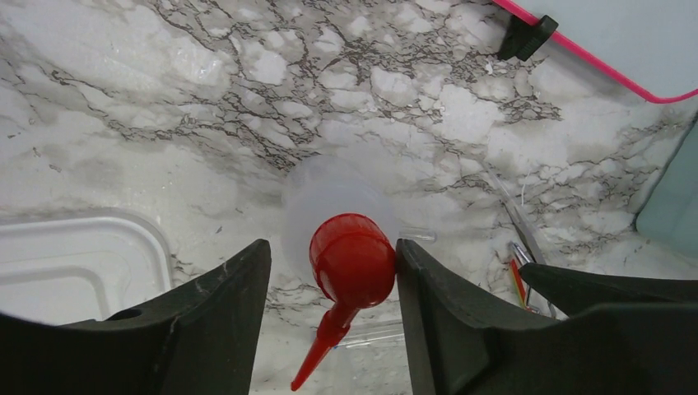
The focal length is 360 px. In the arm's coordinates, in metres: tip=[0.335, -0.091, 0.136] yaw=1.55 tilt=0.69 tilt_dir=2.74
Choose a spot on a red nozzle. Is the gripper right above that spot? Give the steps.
Red nozzle: pixel (352, 253)
Going straight down, the gripper lands at: (334, 246)
Error right in the picture ≈ 0.003 m
Error up in the picture ≈ 0.003 m
Picture right, in the arm's axes = (cos(yaw), sin(yaw)) = (cos(1.55), sin(1.55)) = (0.021, 1.000)
Picture up, in the arm's axes = (-sin(yaw), cos(yaw)) = (-1.000, 0.021)
Move = error right * picture right + error up * picture up = 0.003 * (0.021, 1.000) + 0.003 * (-1.000, 0.021) = (-0.003, 0.003) m
Target = tip + move = (0.335, -0.091) + (-0.003, 0.003) = (0.332, -0.088) m
Length of the move = sqrt((-0.003)^2 + 0.003^2) = 0.004 m
Lined up (within 0.02 m)? 0.004 < 0.02, so yes
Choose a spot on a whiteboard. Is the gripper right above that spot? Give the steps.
Whiteboard: pixel (633, 36)
Going straight down, the gripper lands at: (334, 246)
Error right in the picture ≈ 0.241 m
Error up in the picture ≈ 0.111 m
Picture right, in the arm's axes = (cos(yaw), sin(yaw)) = (cos(1.55), sin(1.55)) = (0.021, 1.000)
Picture up, in the arm's axes = (-sin(yaw), cos(yaw)) = (-1.000, 0.021)
Move = error right * picture right + error up * picture up = 0.241 * (0.021, 1.000) + 0.111 * (-1.000, 0.021) = (-0.106, 0.243) m
Target = tip + move = (0.335, -0.091) + (-0.106, 0.243) = (0.229, 0.152) m
Length of the move = sqrt((-0.106)^2 + 0.243^2) = 0.265 m
Lined up (within 0.02 m)? 0.265 >= 0.02, so no
